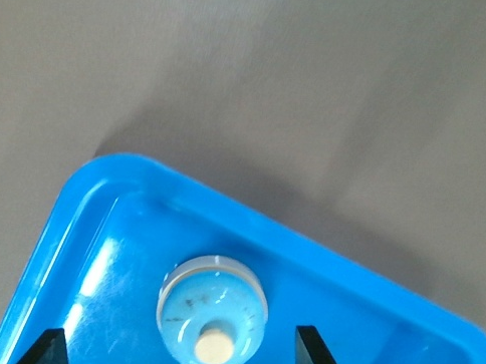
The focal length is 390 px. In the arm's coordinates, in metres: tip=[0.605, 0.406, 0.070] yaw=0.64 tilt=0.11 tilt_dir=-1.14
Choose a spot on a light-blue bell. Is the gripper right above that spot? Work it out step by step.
Light-blue bell: pixel (212, 311)
Going straight down, the gripper lands at: (186, 287)
Gap right in the image ≈ 0.013 m
Gap up in the image ≈ -0.009 m
Image right, in the arm's axes = (cos(yaw), sin(yaw)) = (cos(0.64), sin(0.64)) = (0.802, 0.597)
Image up, in the arm's axes = (-sin(yaw), cos(yaw)) = (-0.597, 0.802)
Move = gap right × image right + gap up × image up = 0.013 × (0.802, 0.597) + (-0.009) × (-0.597, 0.802) = (0.016, 0.001) m
Goal = tip + move = (0.605, 0.406) + (0.016, 0.001) = (0.621, 0.407) m
Length of the move = √(0.016² + 0.001²) = 0.016 m
Lined up (within 0.02 m)? 0.016 < 0.02, so yes
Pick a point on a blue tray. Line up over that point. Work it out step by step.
Blue tray: pixel (43, 263)
Going straight down, the gripper lands at: (186, 287)
Gap right in the image ≈ -0.071 m
Gap up in the image ≈ 0.019 m
Image right, in the arm's axes = (cos(yaw), sin(yaw)) = (cos(0.64), sin(0.64)) = (0.802, 0.597)
Image up, in the arm's axes = (-sin(yaw), cos(yaw)) = (-0.597, 0.802)
Move = gap right × image right + gap up × image up = -0.071 × (0.802, 0.597) + 0.019 × (-0.597, 0.802) = (-0.068, -0.027) m
Goal = tip + move = (0.605, 0.406) + (-0.068, -0.027) = (0.537, 0.379) m
Length of the move = √((-0.068)² + (-0.027)²) = 0.073 m
Already lined up (within 0.02 m)? 0.073 ≥ 0.02, so no
